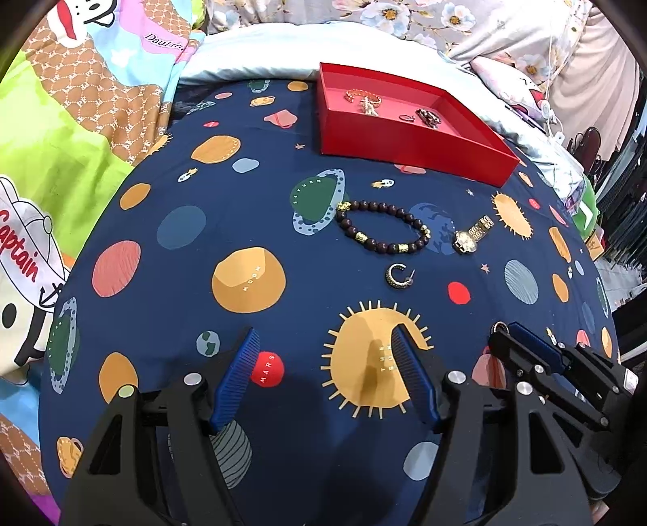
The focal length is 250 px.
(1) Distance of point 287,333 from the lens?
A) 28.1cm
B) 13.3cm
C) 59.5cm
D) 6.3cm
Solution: B
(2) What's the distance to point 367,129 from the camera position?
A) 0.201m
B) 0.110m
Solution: A
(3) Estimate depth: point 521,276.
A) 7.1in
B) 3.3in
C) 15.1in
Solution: A
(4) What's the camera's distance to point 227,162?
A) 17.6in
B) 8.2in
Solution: B
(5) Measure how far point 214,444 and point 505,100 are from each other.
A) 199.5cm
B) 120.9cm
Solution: B
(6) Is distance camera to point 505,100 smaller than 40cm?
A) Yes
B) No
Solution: B
